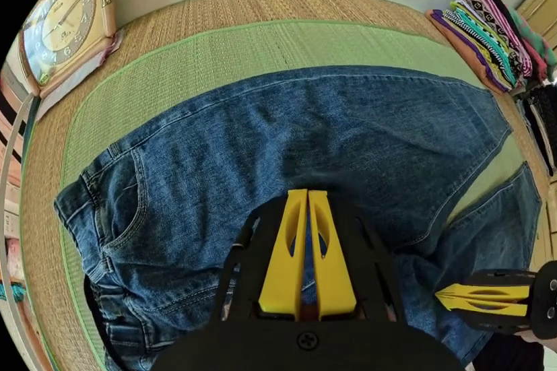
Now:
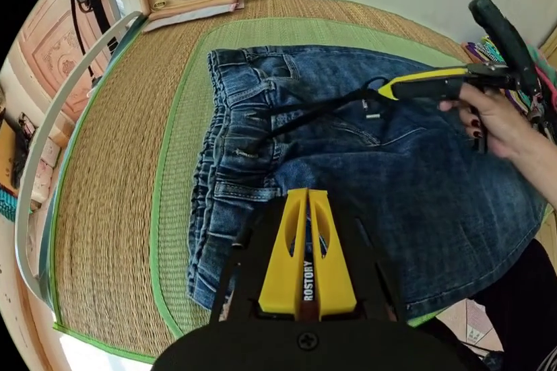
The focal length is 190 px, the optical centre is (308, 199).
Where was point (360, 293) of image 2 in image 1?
on the gripper
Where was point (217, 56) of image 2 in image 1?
[64, 203]
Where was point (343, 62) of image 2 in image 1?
[217, 127]
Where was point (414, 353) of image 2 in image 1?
on the gripper
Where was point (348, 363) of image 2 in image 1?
on the gripper
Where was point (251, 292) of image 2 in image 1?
on the gripper
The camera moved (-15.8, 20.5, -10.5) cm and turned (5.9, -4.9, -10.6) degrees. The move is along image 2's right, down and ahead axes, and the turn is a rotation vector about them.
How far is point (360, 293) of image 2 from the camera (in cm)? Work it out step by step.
In image 1: it moves with the camera, so can't triangulate
Depth: about 6.6 cm
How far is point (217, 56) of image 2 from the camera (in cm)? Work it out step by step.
In image 1: (64, 203)
Lens distortion: too large to triangulate
Depth: about 24.9 cm
